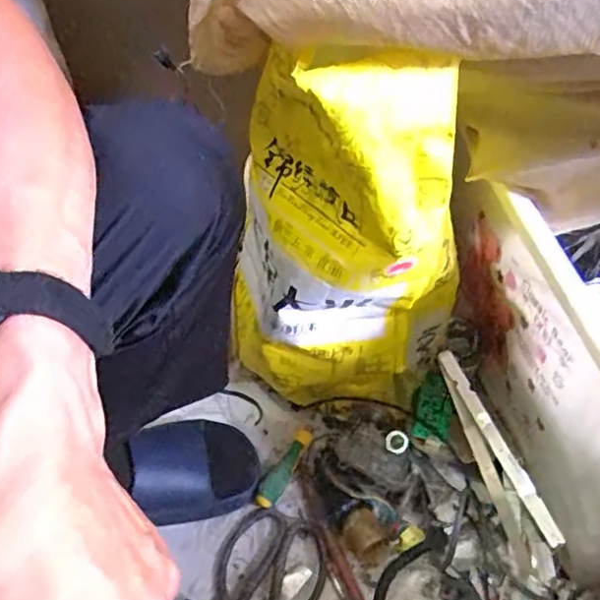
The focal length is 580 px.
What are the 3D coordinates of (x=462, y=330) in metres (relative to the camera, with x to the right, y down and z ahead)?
(0.193, 0.036, 0.685)

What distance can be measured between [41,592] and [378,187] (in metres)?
0.28

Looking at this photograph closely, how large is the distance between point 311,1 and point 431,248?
0.20 meters

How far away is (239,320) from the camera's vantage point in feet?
2.13

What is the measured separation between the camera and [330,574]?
24.27 inches

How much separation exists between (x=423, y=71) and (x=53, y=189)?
21.7 cm

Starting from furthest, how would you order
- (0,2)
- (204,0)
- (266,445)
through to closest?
(266,445) → (204,0) → (0,2)

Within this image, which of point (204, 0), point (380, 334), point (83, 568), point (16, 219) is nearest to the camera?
point (83, 568)

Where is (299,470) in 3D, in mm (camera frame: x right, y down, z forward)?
(-1, 203, 687)

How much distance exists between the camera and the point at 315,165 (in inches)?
17.31

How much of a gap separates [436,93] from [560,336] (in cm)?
25.7

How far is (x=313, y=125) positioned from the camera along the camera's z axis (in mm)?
406

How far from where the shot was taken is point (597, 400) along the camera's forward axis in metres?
0.47

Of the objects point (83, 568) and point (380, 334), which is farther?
point (380, 334)

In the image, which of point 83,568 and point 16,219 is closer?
point 83,568

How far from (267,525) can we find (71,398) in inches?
17.99

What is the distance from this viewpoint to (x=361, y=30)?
31.1 centimetres

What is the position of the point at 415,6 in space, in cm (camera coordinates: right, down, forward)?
(5.7, -14.6, 28.7)

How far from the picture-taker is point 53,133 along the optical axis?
0.29m

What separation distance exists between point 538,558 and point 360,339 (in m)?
0.29

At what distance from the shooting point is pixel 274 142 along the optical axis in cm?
47.9

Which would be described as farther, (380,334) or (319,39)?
(380,334)

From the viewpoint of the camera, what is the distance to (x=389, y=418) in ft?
2.20
